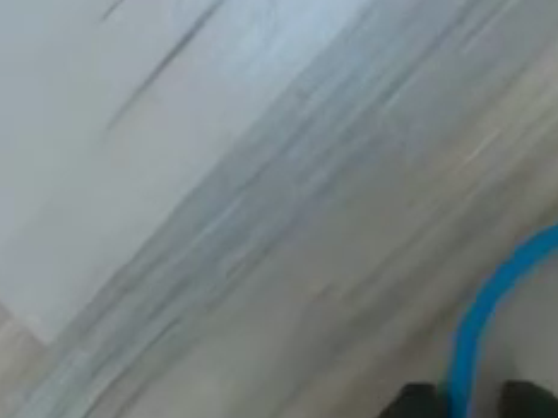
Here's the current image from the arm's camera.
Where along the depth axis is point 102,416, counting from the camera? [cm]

Approximately 10.9 cm.

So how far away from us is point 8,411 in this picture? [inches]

It's roughly 4.4 in from the lens.

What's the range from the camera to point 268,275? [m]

About 0.103 m from the camera.

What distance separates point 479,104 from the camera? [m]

Depth: 0.096 m.

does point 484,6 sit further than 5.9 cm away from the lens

Yes.

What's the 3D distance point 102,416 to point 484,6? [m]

Looks like 0.074 m.

